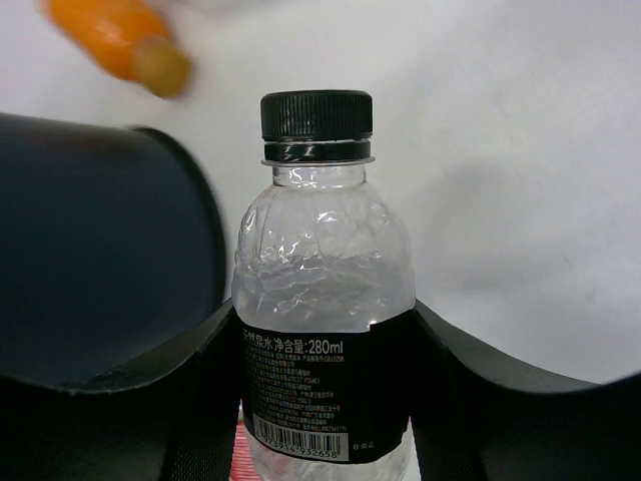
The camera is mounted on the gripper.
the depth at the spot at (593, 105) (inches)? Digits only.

7.5

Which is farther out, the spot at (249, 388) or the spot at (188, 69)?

spot at (188, 69)

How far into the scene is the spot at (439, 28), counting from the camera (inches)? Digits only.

8.7

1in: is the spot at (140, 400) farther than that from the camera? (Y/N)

Y

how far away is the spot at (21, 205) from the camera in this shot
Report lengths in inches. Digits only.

8.2

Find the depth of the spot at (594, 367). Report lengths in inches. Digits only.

8.0

